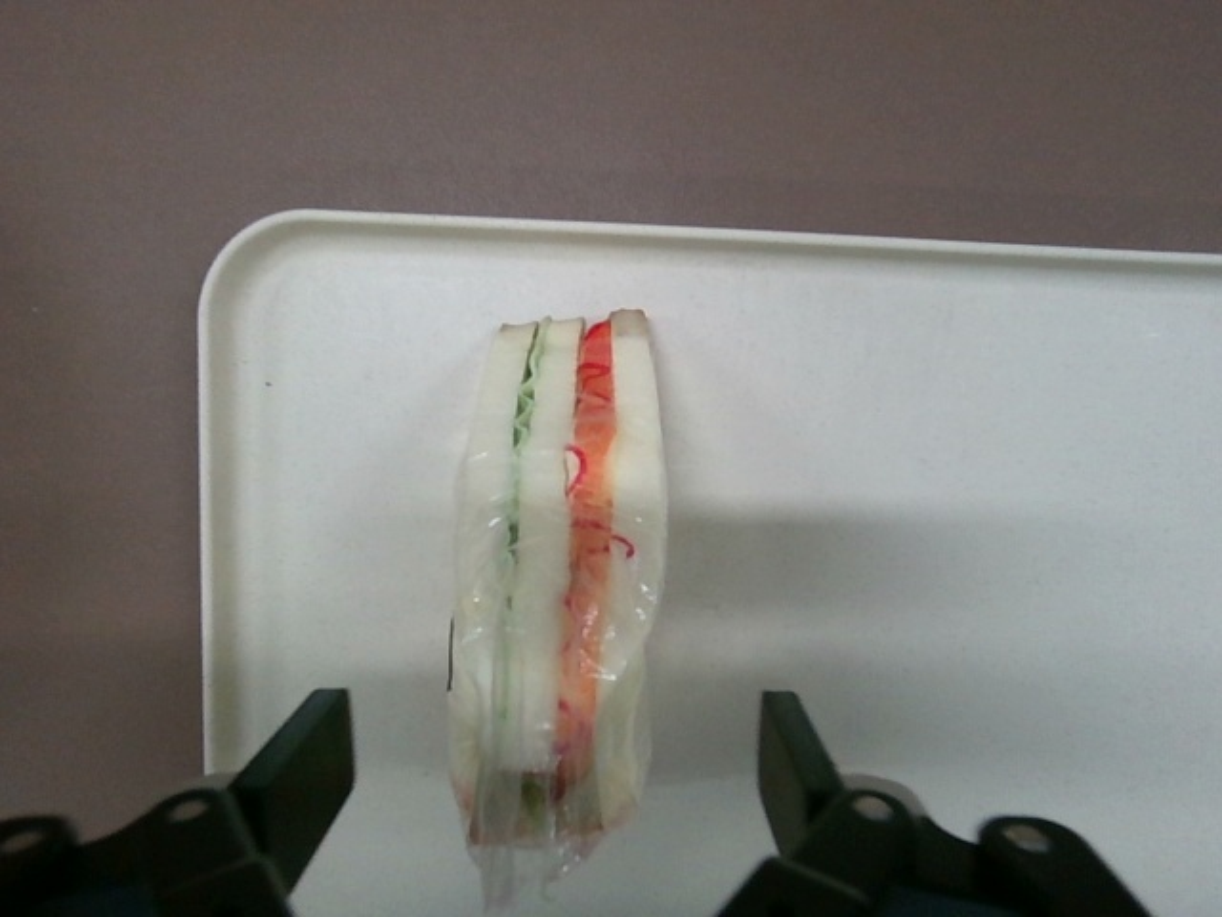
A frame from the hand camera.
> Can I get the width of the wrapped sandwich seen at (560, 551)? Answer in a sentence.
I'd say 0.043 metres.
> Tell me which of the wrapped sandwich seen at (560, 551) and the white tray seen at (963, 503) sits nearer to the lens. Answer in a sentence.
The wrapped sandwich is the nearer one.
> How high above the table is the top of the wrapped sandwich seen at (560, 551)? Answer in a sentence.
It reaches 0.105 metres.
